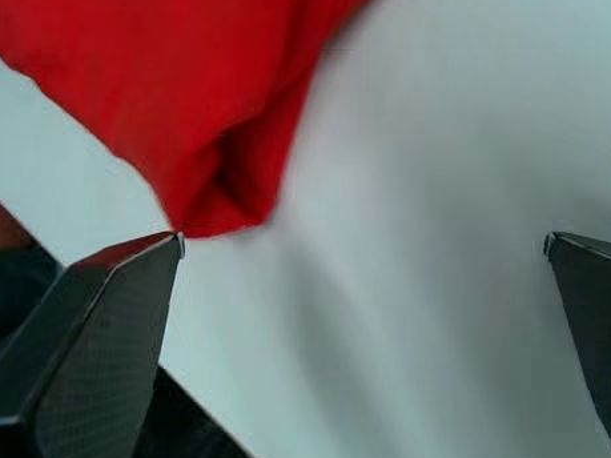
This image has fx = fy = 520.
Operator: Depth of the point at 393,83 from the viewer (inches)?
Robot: I'd estimate 4.7 inches.
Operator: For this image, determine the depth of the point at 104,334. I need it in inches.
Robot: Its depth is about 2.8 inches.
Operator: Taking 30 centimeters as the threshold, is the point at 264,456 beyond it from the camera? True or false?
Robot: false
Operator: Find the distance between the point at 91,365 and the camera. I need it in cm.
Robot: That's 6.7 centimeters.
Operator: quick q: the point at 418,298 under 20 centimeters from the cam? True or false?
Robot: true
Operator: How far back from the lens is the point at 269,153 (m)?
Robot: 0.140 meters.
